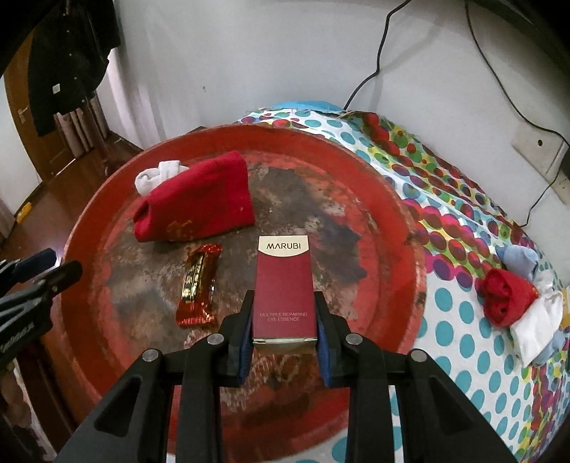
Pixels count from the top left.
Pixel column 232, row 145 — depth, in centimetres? 26.4 cm, roughly.
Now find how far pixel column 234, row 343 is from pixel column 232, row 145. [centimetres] Looks like 25.4 cm.
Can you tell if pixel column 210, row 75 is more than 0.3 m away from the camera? Yes.
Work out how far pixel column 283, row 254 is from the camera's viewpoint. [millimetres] About 116 mm.
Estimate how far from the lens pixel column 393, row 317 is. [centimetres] About 13.7 cm.
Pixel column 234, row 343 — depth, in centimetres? Close to 7.7 cm.
